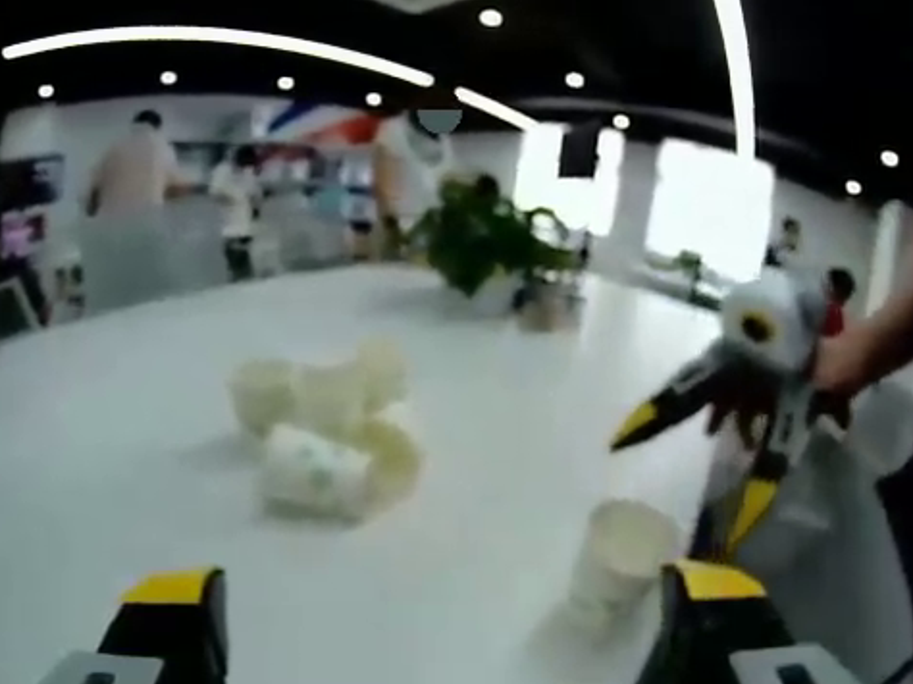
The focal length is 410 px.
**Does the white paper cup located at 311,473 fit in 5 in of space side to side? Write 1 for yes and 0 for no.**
1

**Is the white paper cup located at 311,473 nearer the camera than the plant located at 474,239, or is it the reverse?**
white paper cup

